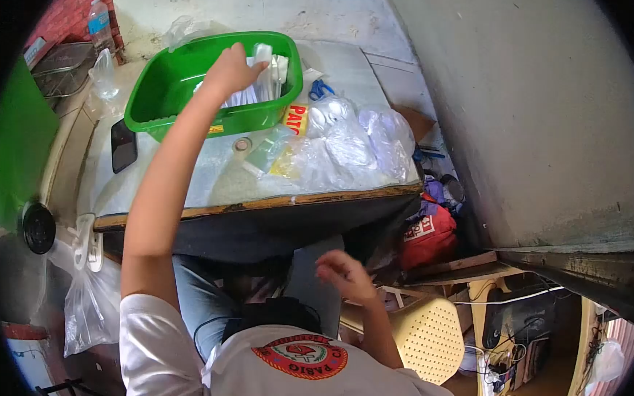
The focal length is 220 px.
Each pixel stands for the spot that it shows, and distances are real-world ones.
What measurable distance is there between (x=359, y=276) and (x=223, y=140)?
408mm

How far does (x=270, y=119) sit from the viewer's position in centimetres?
45.9

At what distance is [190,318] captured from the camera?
0.476 meters

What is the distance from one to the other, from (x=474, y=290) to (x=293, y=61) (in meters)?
0.965

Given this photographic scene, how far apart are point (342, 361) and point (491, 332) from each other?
78.7 cm

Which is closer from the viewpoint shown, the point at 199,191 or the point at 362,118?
the point at 199,191

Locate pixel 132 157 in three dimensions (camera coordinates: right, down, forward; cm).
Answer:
(-43.9, -10.3, 38.7)

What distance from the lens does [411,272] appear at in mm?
1189

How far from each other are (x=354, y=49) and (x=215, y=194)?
677 millimetres

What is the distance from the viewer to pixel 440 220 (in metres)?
1.105

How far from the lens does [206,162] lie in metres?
0.435

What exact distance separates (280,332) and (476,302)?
0.768m

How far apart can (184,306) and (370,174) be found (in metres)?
0.617

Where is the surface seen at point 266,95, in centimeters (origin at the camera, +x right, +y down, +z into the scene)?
(-10.5, -21.4, 42.4)

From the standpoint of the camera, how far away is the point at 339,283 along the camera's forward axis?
0.372m

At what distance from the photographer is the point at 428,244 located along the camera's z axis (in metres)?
1.037

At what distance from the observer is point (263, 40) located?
0.454 m

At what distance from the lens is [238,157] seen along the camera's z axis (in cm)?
44.5

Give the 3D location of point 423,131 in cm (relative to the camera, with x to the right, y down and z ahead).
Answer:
(62.1, -39.7, 116.1)
